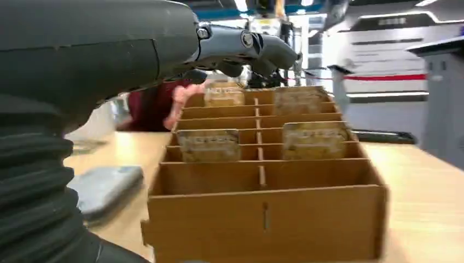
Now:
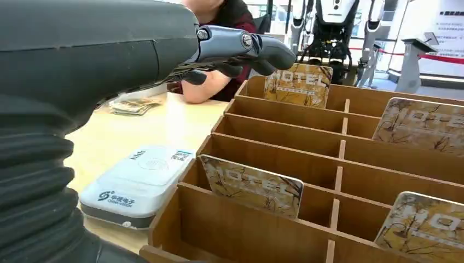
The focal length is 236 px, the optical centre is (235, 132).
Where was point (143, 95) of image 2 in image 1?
[90, 136]
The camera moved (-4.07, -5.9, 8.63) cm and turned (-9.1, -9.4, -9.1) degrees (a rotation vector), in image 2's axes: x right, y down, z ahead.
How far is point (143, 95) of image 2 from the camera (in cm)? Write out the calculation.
Same point in image 1: (90, 136)
Lens distortion: small
Without the rotation = (90, 136) rotated by (9.1, 9.4, 9.1) degrees = (141, 81)
Disparity in y = 81 - 95 = -14 px
Pixels from centre = 81 - 132 = -51 px
Depth = (focal length * move down - pixels from centre * move ahead) / disparity = (236 * (-5.9) - (-51) * 8.63) / (-14) = (-1392.4 - (-440.13)) / (-14) = -952.27 / (-14) = 68.0 cm
